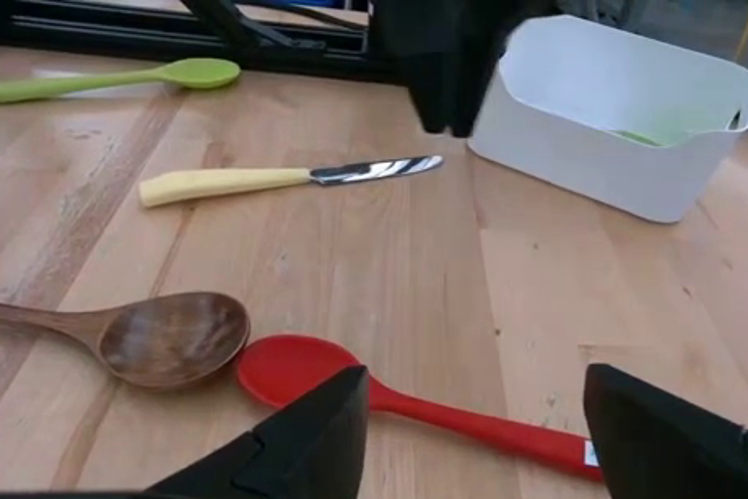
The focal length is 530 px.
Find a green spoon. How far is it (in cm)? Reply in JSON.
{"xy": [199, 73], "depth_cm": 44.5}
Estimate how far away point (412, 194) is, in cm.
38.1
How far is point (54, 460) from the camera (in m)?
0.219
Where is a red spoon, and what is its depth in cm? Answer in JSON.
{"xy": [285, 363], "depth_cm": 25.2}
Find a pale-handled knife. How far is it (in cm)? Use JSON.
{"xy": [181, 186], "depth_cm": 33.9}
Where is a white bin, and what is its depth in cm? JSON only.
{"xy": [592, 82], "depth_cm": 46.8}
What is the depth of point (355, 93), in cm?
48.0
